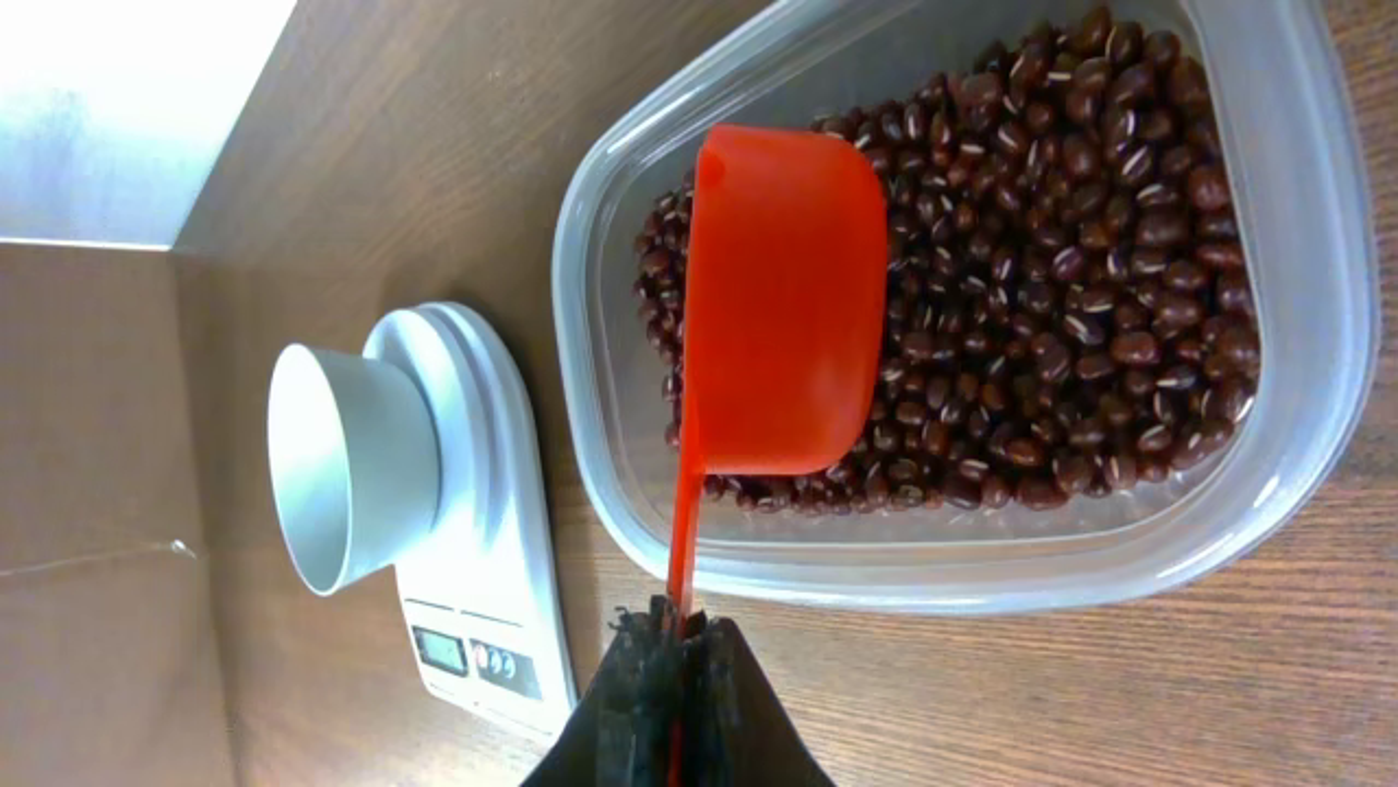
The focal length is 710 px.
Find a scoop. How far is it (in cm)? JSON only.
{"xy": [789, 226], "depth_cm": 10.4}
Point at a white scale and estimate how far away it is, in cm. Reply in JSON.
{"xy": [477, 589], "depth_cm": 35.5}
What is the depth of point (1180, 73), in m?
0.119
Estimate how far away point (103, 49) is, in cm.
57.5
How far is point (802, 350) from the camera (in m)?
0.103
